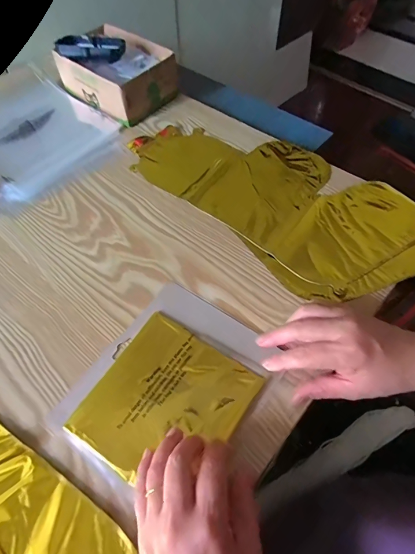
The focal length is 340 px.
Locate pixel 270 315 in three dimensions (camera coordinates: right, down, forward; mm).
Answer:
(70, 43, 379)

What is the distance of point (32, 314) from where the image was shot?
15.48 inches

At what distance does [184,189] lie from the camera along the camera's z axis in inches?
19.46

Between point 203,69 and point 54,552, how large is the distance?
49.08 inches

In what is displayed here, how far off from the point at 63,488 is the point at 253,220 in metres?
0.357

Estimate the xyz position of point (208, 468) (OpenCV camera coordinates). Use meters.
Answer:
(0.000, 0.141, 0.249)

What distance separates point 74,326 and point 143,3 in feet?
3.188

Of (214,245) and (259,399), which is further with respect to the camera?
(214,245)

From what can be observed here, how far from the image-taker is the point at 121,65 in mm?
570

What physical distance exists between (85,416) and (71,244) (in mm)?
224

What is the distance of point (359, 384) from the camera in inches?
11.71

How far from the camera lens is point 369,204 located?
1.495 ft

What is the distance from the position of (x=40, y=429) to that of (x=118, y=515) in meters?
0.108

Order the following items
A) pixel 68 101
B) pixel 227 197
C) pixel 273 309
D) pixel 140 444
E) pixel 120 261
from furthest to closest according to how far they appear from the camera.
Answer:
pixel 68 101, pixel 227 197, pixel 120 261, pixel 273 309, pixel 140 444

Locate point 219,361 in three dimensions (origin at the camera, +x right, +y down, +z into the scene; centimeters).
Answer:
(1.2, 8.6, 34.5)

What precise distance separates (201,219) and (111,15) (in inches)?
34.07

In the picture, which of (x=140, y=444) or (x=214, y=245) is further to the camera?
(x=214, y=245)

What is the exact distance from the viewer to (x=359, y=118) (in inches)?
69.27

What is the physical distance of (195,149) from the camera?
0.537 metres

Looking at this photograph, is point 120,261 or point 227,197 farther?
point 227,197

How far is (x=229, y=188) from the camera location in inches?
19.17

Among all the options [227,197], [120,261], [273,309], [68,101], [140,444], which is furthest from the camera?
[68,101]

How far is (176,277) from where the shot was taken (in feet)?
1.346
